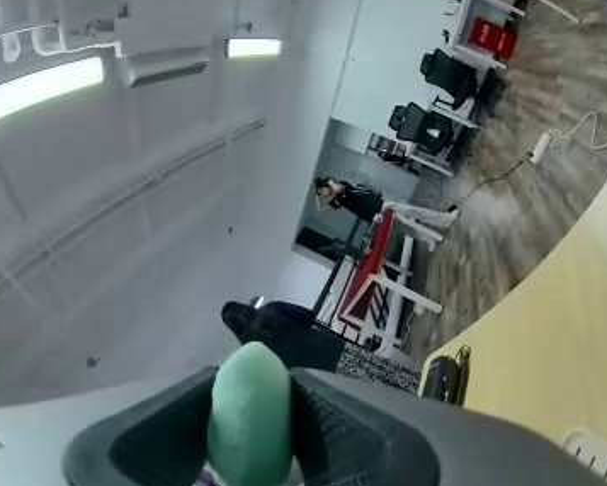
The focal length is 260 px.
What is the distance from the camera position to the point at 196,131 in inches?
124.84

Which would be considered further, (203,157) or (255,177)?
(255,177)

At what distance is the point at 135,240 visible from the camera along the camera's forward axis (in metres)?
2.99

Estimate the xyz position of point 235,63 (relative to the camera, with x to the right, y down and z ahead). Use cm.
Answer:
(-88.9, -259.4, 316.1)

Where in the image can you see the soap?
(250, 420)

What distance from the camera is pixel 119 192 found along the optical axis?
7.792 ft

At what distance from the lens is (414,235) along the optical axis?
311.6cm

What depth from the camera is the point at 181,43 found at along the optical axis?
1.60m

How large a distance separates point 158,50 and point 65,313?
3055mm

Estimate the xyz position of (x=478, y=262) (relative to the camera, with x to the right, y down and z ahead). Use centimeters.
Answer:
(141.2, 15.3, 193.0)

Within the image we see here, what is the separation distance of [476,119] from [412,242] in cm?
206.7

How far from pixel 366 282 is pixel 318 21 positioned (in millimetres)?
3974

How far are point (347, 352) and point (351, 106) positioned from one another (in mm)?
3962

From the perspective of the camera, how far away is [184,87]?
258.6cm

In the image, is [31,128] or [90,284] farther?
[90,284]

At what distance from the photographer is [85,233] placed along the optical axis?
83.52 inches

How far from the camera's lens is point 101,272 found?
8.563ft

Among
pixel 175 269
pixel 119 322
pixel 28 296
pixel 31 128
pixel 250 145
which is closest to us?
pixel 31 128
